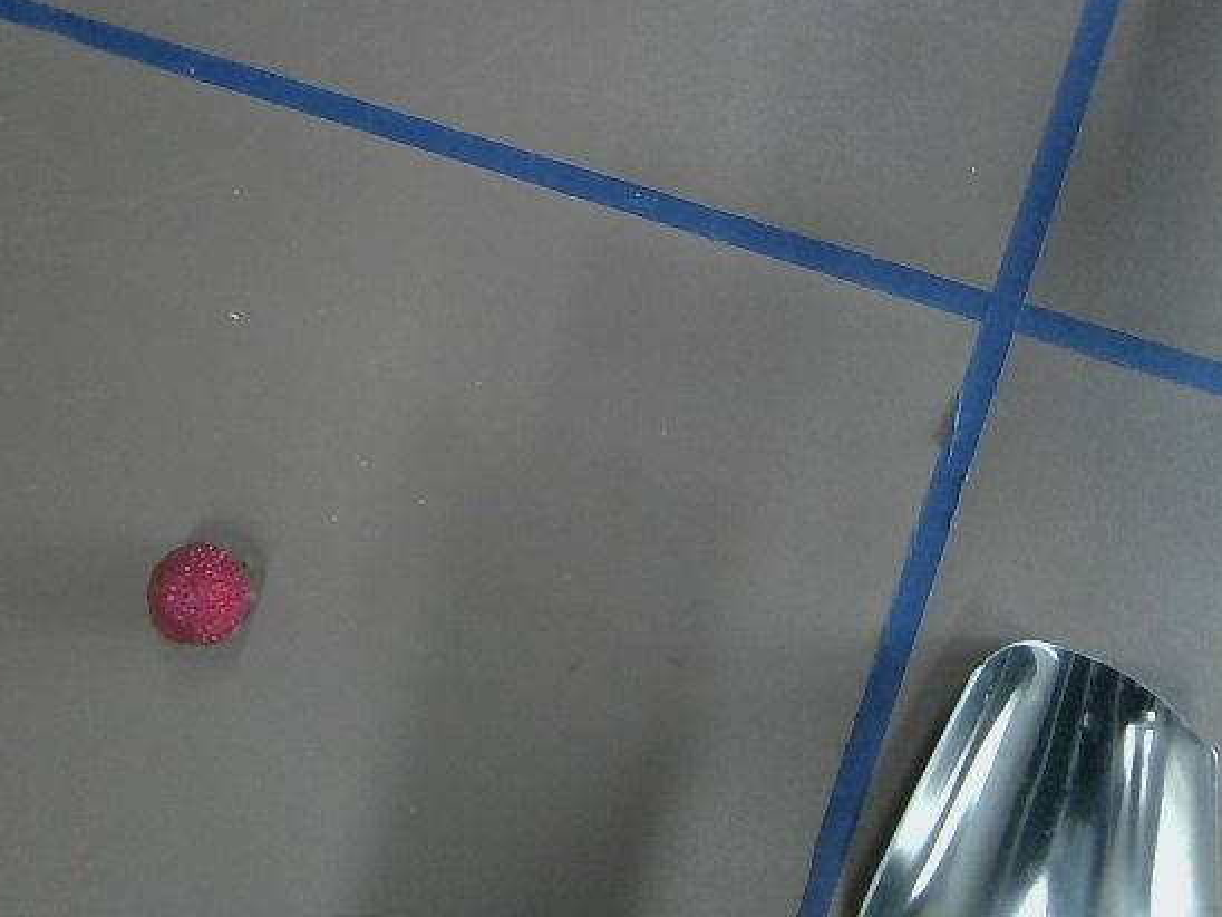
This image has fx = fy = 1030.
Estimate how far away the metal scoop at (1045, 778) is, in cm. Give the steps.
True size ≈ 8.5 cm
Opposite edges: (919, 778), (1218, 778)
Apparent size = 1218 - 919 = 299 px
Distance from the camera = focal length × true size / apparent size = 1030 × 8.5 / 299 = 29.3 cm
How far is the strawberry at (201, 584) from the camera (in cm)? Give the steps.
True size ≈ 3.2 cm
Opposite edges: (201, 543), (201, 645)
Apparent size = 645 - 543 = 102 px
Distance from the camera = focal length × true size / apparent size = 1030 × 3.2 / 102 = 32.3 cm
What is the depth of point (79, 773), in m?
0.342
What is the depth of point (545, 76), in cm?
35.0
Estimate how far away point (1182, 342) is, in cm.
32.1
